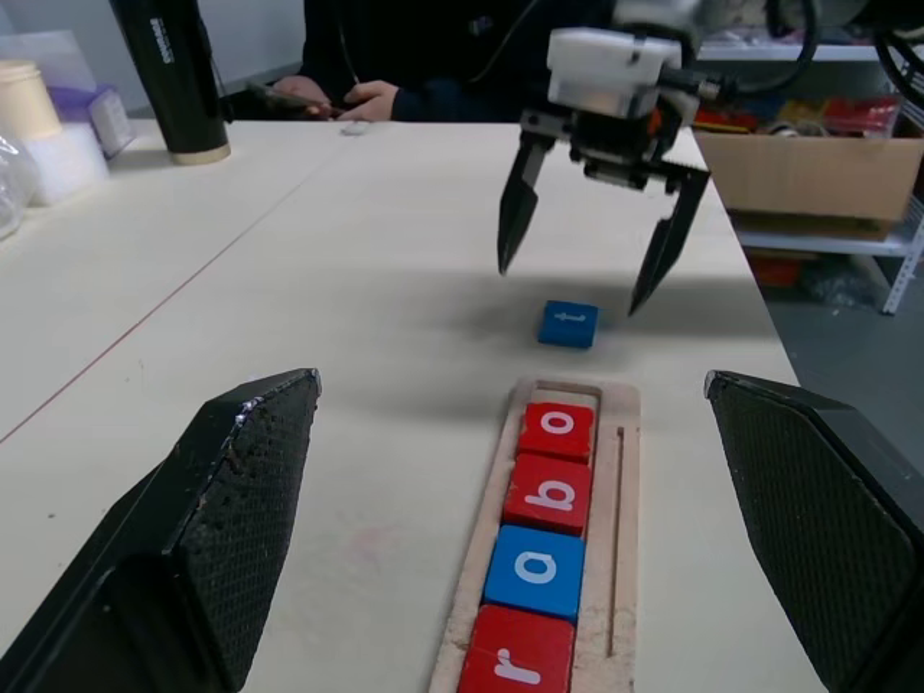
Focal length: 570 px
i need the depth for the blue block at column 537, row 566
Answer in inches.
Roughly 8.1 inches.
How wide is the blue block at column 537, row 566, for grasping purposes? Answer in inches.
The blue block at column 537, row 566: about 1.3 inches.
